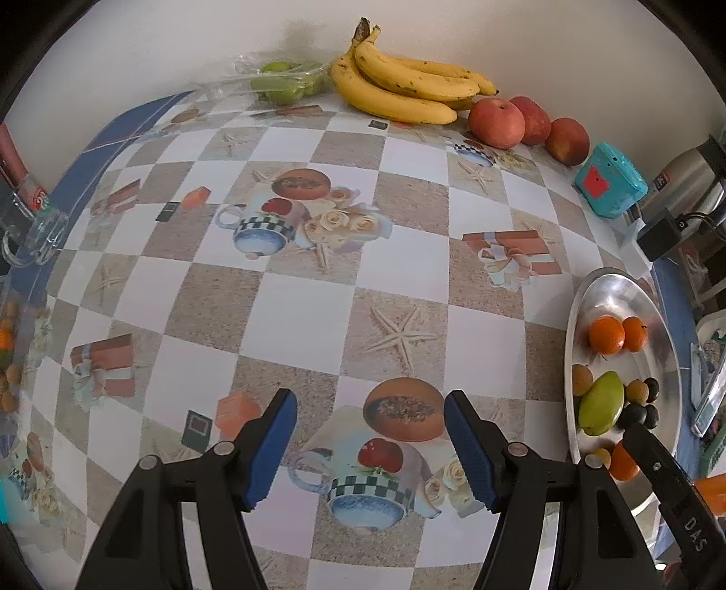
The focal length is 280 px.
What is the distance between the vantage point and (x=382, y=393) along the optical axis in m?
0.17

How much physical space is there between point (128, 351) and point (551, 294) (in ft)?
1.15

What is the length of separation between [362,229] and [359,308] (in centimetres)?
6.7

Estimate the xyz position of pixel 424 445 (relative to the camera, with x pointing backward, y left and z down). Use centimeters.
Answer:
(-15.5, -3.5, 7.7)

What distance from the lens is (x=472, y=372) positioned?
0.18 meters

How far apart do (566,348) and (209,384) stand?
0.24 meters

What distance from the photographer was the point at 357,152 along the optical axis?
9.43 inches

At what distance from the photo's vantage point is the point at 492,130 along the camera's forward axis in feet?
0.81

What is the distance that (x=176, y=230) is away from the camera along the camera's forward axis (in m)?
0.20

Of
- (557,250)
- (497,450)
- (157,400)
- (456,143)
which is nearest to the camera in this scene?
(497,450)

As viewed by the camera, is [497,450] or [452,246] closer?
[497,450]

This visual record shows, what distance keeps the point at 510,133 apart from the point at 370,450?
13.90 inches

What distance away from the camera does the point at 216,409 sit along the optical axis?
151 millimetres

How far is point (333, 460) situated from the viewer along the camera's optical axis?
0.483ft

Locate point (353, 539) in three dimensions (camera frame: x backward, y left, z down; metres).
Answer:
(-0.130, 0.009, 0.133)

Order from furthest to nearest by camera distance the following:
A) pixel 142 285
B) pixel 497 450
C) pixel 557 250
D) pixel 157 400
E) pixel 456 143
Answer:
1. pixel 456 143
2. pixel 557 250
3. pixel 142 285
4. pixel 157 400
5. pixel 497 450

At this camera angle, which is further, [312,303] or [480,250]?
[480,250]

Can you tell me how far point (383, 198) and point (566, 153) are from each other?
1.056 feet

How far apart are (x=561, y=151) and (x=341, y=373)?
431mm

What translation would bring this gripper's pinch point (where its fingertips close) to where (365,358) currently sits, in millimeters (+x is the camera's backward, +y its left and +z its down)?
(-42, 1, -10)

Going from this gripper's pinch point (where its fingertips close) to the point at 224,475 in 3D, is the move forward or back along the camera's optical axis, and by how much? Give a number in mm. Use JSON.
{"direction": "back", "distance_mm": 75}

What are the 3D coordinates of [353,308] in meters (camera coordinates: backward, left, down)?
(-0.184, 0.009, -0.007)

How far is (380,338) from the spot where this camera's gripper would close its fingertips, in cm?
5.4

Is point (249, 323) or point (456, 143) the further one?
point (456, 143)

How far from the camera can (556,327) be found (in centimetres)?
19.4

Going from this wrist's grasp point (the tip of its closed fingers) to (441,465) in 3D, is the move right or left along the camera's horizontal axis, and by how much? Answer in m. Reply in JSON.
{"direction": "right", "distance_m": 0.046}

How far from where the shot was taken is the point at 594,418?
14.4 centimetres
